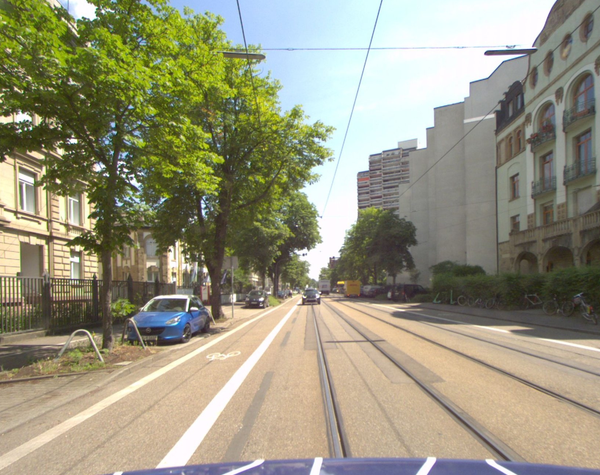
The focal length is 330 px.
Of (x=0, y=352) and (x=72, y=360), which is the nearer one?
(x=72, y=360)

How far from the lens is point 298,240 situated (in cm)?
4276

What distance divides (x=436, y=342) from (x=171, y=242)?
12.2 metres

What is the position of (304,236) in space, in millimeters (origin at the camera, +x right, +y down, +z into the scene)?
(893, 34, 49048)

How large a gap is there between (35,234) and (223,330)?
483 inches

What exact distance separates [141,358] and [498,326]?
1261cm

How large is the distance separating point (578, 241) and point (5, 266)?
98.3 ft

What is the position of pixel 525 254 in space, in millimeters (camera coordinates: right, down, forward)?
(16466, 1228, 23458)

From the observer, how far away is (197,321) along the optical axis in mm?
11335

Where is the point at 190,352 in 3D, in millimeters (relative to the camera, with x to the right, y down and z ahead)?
(-3114, 3296, 9377)

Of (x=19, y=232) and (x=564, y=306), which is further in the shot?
(x=19, y=232)

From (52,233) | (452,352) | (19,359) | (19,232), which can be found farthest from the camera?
(52,233)

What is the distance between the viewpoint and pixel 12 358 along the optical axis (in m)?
8.40

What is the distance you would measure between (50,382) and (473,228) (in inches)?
1522

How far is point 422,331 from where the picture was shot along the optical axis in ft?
37.4

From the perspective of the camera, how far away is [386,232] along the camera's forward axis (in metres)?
43.3

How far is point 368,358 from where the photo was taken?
7.30 meters

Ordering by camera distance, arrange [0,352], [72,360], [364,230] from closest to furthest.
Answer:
[72,360], [0,352], [364,230]

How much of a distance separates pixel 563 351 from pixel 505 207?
83.0ft

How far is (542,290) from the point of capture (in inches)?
704

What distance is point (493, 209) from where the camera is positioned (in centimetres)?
3567

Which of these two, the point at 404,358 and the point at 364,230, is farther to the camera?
the point at 364,230

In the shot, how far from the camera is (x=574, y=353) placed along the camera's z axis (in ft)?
23.5
